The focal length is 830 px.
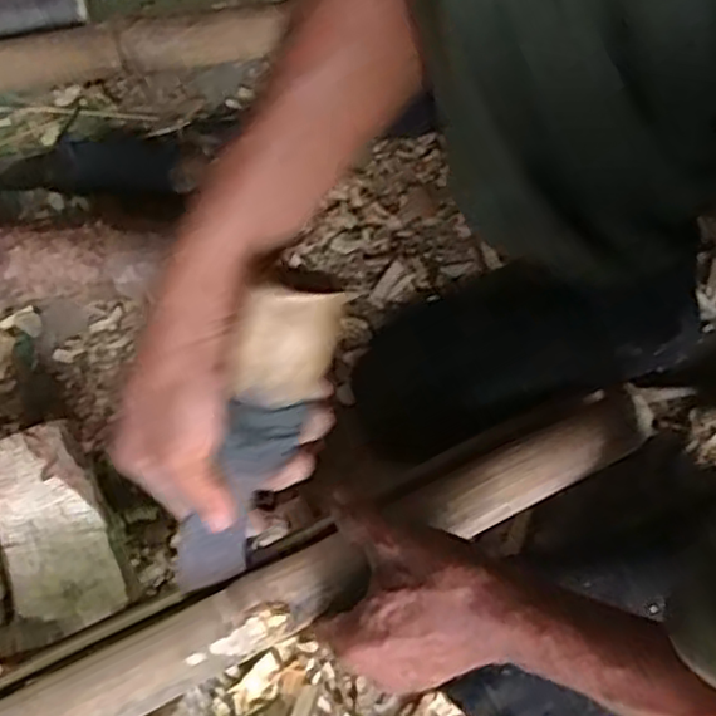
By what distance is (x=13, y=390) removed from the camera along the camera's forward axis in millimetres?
611

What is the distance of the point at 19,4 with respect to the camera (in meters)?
0.664

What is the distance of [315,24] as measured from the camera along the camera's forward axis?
1.173ft

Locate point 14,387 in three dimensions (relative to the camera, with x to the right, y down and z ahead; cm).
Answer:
(-26.0, 2.2, 61.3)

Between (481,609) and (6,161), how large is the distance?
517mm

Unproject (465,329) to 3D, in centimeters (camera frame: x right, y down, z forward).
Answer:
(7.4, -2.1, 59.1)

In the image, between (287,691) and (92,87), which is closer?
(287,691)

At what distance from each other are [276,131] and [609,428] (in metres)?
0.313

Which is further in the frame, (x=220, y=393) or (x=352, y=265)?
(x=352, y=265)

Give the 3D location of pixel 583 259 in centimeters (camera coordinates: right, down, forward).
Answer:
(11.0, -4.9, 41.7)

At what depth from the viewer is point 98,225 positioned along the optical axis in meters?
0.581

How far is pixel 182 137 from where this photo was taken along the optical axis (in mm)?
683

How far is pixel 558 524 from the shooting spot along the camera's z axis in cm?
58.8

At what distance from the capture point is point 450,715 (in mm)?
544

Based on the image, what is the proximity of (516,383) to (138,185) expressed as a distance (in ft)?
1.106

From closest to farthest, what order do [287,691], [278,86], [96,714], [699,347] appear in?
[278,86] → [96,714] → [287,691] → [699,347]

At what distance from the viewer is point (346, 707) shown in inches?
21.34

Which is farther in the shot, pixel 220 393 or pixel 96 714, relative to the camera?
pixel 96 714

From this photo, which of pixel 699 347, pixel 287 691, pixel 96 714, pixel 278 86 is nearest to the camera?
pixel 278 86

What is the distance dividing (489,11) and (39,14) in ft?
1.792

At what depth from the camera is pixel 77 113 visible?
679mm

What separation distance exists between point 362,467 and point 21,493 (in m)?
0.222

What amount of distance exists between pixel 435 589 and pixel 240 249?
0.658 feet
